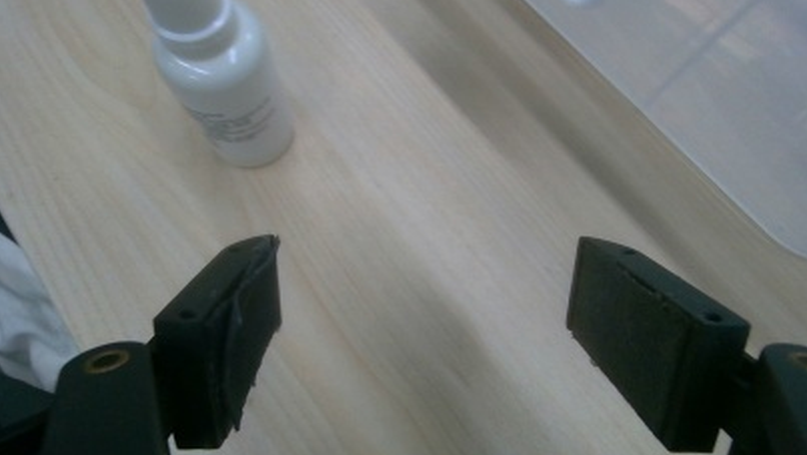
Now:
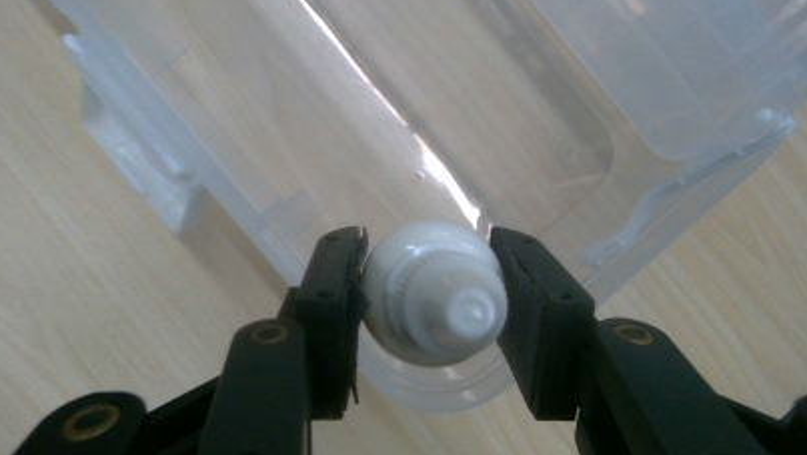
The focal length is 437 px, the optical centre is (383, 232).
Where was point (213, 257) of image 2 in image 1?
[509, 139]
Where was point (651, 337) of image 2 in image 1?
on the gripper
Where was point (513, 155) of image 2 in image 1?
out of view
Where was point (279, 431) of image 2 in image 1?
on the gripper
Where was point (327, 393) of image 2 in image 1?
on the gripper
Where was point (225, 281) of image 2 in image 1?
[529, 173]
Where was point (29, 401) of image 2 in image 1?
hidden
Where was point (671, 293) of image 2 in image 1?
out of view
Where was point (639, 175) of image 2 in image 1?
out of view
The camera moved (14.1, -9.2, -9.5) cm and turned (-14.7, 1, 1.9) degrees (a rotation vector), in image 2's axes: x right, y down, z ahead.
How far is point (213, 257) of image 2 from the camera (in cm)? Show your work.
Same point in image 1: (509, 139)
Lens distortion: small
Corrected for the turn = (509, 139) rotated by (14.7, -1, -1.9) degrees = (507, 8)
Disparity in x = 507 - 213 = 294 px
Pixels from centre = 507 - 383 = 124 px
Depth = (focal length · move right - pixels from centre · move ahead) / disparity = (437 · 14.1 - 124 · (-9.5)) / 294 = (6161.7 - (-1178)) / 294 = 7339.7 / 294 = 25.0 cm
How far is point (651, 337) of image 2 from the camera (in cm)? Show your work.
Same point in image 1: it moves with the camera, so can't triangulate
Depth ≈ 6.9 cm
